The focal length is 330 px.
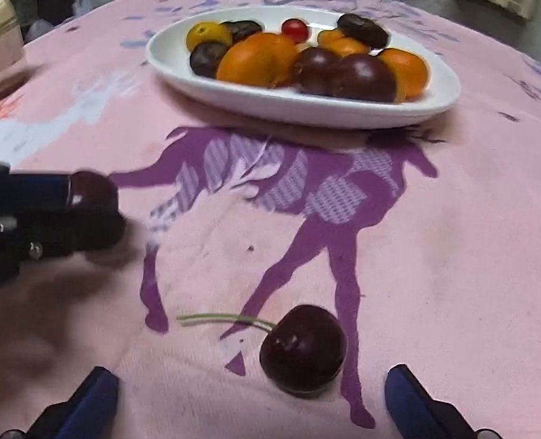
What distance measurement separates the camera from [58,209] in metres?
0.097

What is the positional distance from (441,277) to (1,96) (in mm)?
455

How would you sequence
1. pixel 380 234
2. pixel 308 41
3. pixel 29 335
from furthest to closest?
pixel 308 41, pixel 380 234, pixel 29 335

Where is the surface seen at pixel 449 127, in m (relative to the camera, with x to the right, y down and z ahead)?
(0.138, -0.076, 0.226)

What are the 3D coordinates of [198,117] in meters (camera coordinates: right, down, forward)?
(-0.046, -0.068, 0.209)

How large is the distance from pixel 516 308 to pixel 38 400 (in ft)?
0.706

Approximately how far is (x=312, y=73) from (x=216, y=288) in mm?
148

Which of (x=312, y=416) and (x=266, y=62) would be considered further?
(x=266, y=62)

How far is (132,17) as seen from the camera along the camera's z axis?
41.6 centimetres

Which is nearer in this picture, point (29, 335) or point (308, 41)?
point (29, 335)

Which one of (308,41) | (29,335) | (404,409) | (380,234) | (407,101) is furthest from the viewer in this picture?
(308,41)

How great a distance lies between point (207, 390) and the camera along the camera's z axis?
3.98 inches

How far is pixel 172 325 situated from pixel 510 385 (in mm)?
144

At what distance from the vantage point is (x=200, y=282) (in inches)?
5.18

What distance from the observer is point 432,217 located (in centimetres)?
16.1

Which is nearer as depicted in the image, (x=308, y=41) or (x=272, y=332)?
(x=272, y=332)

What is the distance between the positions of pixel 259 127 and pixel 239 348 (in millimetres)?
136

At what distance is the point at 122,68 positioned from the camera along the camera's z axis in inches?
10.99

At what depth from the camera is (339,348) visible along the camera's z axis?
0.317 ft

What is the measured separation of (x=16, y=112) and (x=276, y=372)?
32.1 cm

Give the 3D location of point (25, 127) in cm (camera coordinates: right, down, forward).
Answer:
(-20.1, -8.8, 21.8)

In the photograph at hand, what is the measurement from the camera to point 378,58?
173 mm

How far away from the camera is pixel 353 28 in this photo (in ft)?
0.710
